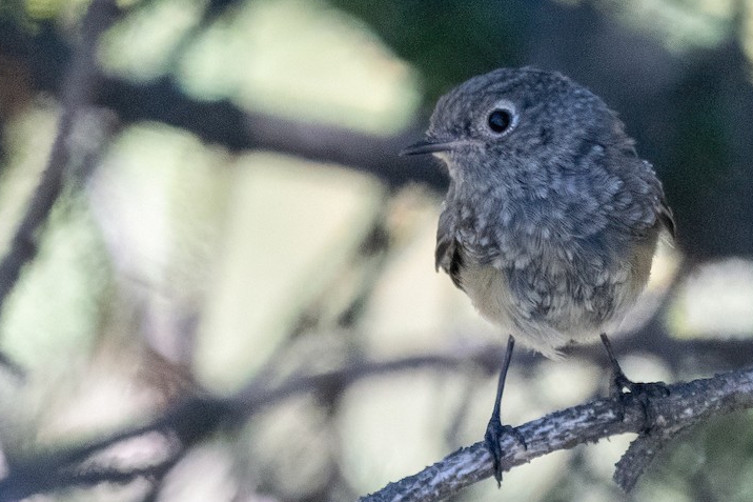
Relative to the camera, the small gray bird sits at a depth of 34 centimetres.
Relative to the camera, the spot at (398,36) sits at a depth of 36 centimetres.
Relative to the camera, the spot at (150,418) sits at a depth of 37 centimetres.
Relative to the camera, the spot at (406,21) sits at a depth of 35 centimetres.
Relative to the camera, the spot at (652,115) sits at a depth of 37 centimetres.
Measured in 3D, the distance from the spot at (150,418) to the small gray bird at (544,212) is 9 centimetres.
Taking depth into account, the spot at (652,115) and the spot at (398,36) are 5 centimetres apart.
